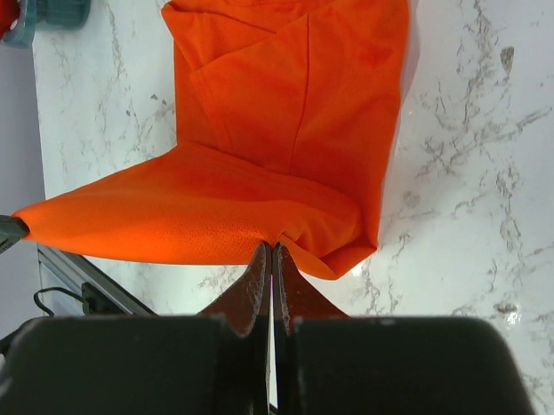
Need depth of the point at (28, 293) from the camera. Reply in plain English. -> The depth is 77.8 cm.
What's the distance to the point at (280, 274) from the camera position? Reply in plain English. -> Somewhere near 10.9 cm.
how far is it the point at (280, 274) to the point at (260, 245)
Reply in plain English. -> Best guess: 3.7 cm.
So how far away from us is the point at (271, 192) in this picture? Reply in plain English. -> Close to 27.2 cm.
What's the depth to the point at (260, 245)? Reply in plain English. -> Approximately 14.5 cm.
